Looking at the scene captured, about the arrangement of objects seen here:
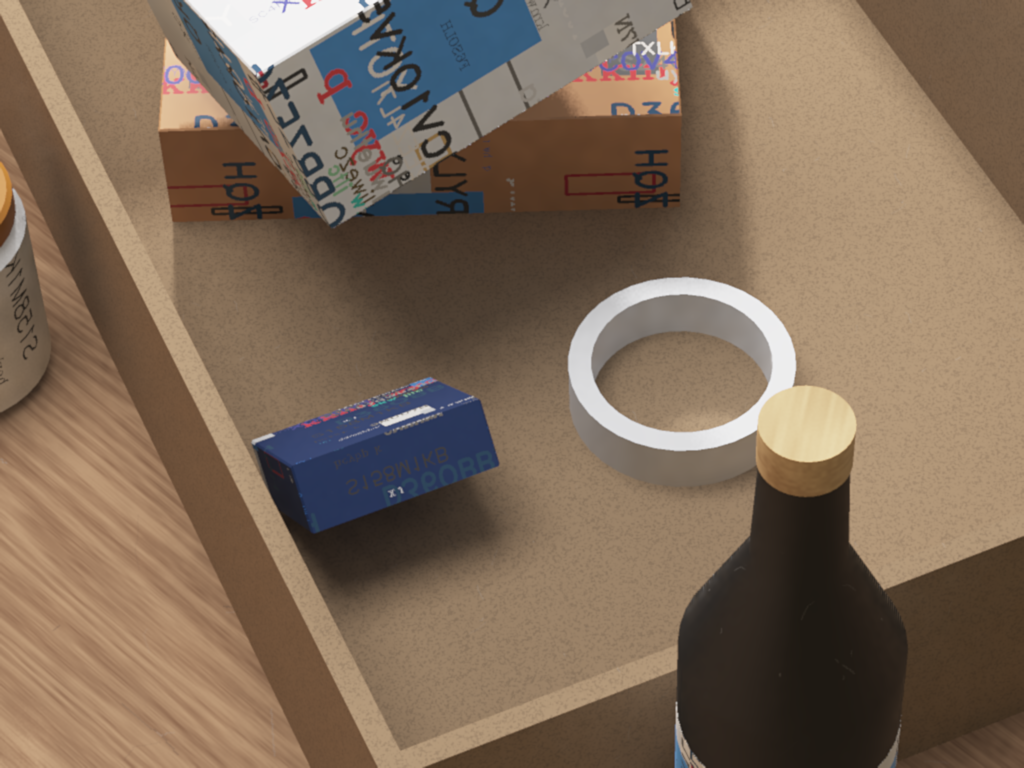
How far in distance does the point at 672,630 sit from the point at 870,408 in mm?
143

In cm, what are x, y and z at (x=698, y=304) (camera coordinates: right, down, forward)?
(7.9, -3.4, 141.5)

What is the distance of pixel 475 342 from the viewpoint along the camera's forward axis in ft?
4.687

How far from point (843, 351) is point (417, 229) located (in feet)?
0.651

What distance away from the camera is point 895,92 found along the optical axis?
1519 mm

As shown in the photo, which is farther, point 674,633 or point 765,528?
point 674,633

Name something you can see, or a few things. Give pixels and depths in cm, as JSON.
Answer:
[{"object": "bottle", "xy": [793, 616], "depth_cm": 105.3}]

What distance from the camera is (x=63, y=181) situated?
139.0 centimetres

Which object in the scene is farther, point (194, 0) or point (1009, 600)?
point (194, 0)

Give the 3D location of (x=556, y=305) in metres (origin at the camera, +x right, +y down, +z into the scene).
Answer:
(0.019, -0.034, 1.441)

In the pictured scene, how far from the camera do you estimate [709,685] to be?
108.1cm

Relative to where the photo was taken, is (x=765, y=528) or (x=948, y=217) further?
(x=948, y=217)

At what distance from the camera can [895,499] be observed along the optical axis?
4.487 feet

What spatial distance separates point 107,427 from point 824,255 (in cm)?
32.1

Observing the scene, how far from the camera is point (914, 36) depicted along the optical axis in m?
1.507

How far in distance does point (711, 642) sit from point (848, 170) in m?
0.456

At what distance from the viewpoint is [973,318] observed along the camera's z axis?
1430mm

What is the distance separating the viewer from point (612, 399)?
1.406 meters
